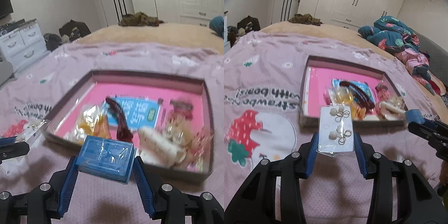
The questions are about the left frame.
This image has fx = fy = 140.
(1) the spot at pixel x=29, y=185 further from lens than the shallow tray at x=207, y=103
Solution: No.
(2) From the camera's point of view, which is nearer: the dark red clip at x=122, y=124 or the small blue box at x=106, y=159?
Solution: small blue box
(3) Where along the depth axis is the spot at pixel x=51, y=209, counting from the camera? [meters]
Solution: 0.054
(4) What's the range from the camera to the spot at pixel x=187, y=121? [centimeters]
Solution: 24.4
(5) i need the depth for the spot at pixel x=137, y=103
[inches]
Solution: 12.0
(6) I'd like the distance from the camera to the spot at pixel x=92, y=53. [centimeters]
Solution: 58.4
